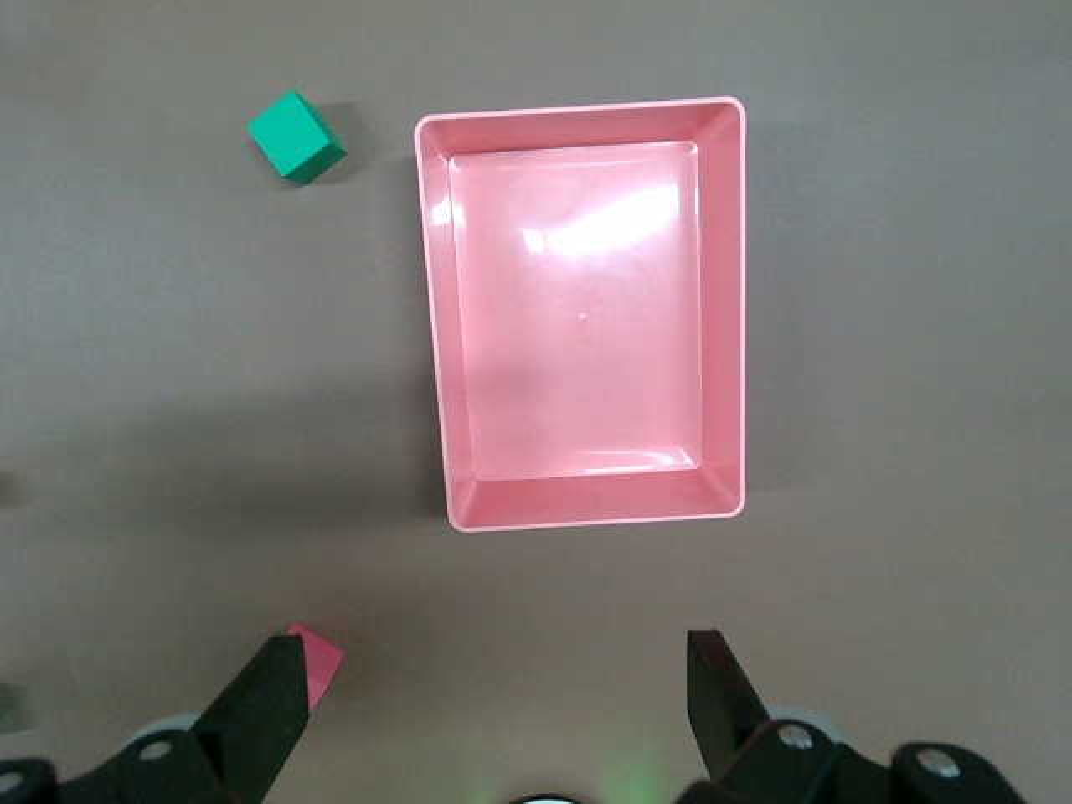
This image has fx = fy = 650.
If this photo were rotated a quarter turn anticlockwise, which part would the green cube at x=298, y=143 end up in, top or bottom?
bottom
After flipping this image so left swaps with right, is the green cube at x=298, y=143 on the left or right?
right
